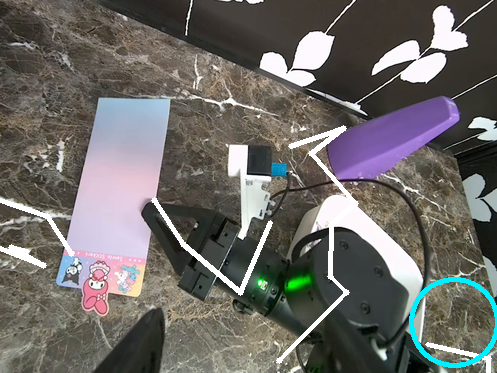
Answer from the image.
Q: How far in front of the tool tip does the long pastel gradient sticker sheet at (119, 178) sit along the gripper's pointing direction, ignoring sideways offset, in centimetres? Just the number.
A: 23.5
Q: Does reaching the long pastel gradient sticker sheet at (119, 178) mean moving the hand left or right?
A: left
